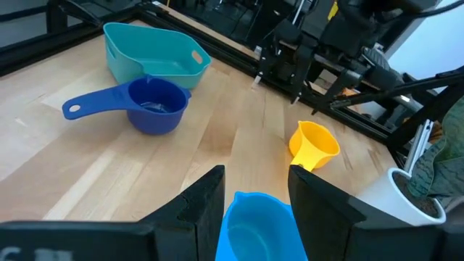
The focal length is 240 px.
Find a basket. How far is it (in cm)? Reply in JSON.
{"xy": [124, 61], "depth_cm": 31.5}
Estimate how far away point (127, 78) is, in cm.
33.2
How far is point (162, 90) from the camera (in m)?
0.328
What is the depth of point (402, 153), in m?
0.624
